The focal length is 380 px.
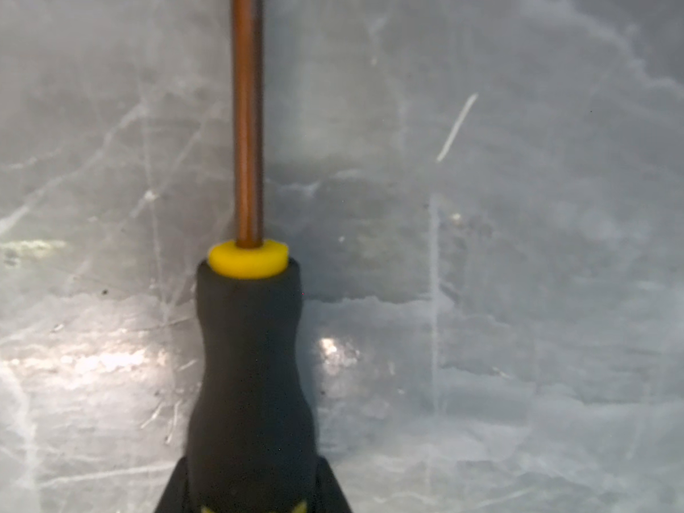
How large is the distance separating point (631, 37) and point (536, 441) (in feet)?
0.279

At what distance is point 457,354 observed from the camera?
94 mm

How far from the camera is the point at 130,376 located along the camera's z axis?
7.8cm

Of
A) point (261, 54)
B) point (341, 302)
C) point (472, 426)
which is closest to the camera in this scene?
point (261, 54)

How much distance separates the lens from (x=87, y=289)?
69 mm

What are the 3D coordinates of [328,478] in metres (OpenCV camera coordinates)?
(-0.004, 0.046, 0.084)

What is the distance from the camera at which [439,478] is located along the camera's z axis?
0.108 m

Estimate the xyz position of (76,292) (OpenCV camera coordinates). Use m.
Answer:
(-0.054, 0.007, 0.069)

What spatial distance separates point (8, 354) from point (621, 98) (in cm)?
13.0

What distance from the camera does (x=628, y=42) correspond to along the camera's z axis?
0.078m

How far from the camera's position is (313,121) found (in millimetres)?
69

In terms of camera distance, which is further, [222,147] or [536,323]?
[536,323]

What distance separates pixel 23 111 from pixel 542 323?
0.367 feet

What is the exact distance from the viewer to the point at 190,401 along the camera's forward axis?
8.4 centimetres

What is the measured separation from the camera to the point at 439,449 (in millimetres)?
104

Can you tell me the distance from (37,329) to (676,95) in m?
0.131

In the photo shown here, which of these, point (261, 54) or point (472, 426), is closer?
point (261, 54)

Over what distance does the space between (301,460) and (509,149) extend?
0.225 ft

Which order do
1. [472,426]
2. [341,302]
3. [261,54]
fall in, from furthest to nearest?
[472,426]
[341,302]
[261,54]

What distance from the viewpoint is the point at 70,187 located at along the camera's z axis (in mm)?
62

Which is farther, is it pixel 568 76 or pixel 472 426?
pixel 472 426

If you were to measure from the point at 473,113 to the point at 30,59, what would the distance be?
0.253 feet

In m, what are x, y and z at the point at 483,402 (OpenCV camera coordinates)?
(0.033, 0.033, 0.101)
